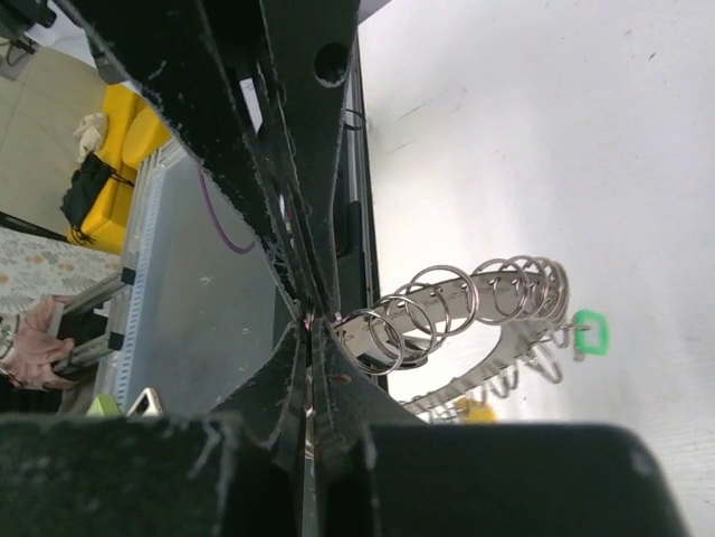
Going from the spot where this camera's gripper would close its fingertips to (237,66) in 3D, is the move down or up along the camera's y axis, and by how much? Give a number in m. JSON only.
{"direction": "up", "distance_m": 0.058}

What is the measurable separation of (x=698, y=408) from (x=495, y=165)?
0.248 metres

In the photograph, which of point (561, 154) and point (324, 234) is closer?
point (324, 234)

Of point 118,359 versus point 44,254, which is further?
point 44,254

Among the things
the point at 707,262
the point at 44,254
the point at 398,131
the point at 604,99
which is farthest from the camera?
the point at 44,254

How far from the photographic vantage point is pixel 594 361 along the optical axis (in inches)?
13.59

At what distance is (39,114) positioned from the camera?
2421 millimetres

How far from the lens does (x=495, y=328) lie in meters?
0.395

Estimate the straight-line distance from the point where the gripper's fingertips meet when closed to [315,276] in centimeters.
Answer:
2.4

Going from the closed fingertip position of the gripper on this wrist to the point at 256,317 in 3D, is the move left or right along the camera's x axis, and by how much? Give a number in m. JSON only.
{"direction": "left", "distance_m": 0.111}

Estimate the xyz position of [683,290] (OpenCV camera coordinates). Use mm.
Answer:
(210, 14, 330)

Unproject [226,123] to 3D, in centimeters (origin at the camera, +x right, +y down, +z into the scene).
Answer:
(-2.6, -2.9, 9.5)

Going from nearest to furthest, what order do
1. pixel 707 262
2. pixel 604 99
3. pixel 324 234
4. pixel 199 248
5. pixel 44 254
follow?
1. pixel 324 234
2. pixel 707 262
3. pixel 604 99
4. pixel 199 248
5. pixel 44 254

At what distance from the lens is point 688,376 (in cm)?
31.2

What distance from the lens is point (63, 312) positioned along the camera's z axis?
3.090ft

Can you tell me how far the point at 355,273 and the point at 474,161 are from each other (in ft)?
0.528

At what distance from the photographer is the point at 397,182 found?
0.525 meters

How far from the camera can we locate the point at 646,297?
342 mm

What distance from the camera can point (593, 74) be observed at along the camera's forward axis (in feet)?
1.404

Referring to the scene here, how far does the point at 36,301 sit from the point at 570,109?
2.379 metres

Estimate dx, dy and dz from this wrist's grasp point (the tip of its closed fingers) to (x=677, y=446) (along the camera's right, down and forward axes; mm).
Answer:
(204, 87, 153)

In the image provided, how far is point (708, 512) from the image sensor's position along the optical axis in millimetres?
283

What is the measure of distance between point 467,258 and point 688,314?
6.53 inches

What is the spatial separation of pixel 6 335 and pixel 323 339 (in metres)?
1.033

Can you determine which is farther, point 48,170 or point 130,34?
point 48,170

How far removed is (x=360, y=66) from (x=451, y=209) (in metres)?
0.288

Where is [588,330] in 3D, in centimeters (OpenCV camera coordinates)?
(15.9, 4.3, 34.7)
